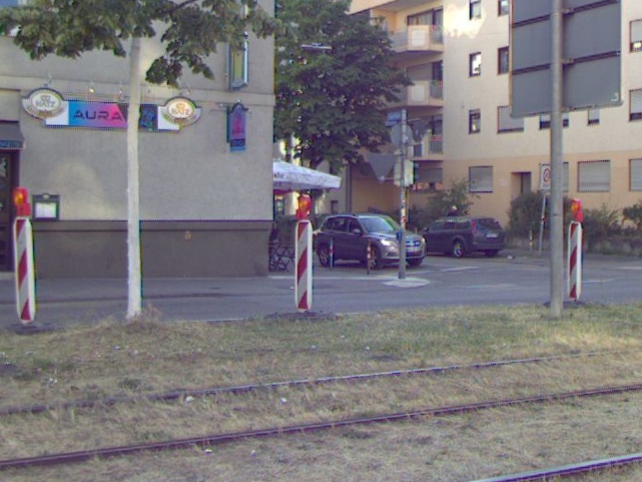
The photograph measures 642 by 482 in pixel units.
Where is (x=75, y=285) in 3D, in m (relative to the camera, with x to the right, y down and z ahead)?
(-4.35, 0.74, 17.75)

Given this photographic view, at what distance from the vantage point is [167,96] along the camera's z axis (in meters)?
21.1

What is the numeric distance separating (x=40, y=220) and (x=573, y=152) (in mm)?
28734

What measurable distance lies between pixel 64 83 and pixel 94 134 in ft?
3.79

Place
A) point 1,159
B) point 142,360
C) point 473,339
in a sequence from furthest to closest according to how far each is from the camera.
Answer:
point 1,159 → point 473,339 → point 142,360

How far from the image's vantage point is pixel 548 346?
375 inches

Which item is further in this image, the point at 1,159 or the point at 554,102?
the point at 1,159

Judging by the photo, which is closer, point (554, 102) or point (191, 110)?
point (554, 102)

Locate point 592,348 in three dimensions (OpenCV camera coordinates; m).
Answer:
(2.59, 0.98, 9.37)

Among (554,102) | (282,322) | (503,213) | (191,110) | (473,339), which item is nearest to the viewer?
(473,339)

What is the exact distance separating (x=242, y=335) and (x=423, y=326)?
1925mm

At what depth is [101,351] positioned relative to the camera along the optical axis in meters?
8.73

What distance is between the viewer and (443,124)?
51.3 meters

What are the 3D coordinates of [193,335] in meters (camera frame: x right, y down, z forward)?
(-1.25, 0.89, 9.88)

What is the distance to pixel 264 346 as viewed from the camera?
9.11 m

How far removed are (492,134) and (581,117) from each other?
609 centimetres

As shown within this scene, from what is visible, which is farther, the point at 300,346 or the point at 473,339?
the point at 473,339

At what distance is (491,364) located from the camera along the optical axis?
338 inches

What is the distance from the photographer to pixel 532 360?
8.71 meters

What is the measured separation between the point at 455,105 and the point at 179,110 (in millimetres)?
31124

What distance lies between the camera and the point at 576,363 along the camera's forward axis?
8.61 m

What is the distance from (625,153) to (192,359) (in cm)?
3497

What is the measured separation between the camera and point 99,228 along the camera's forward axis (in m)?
20.6
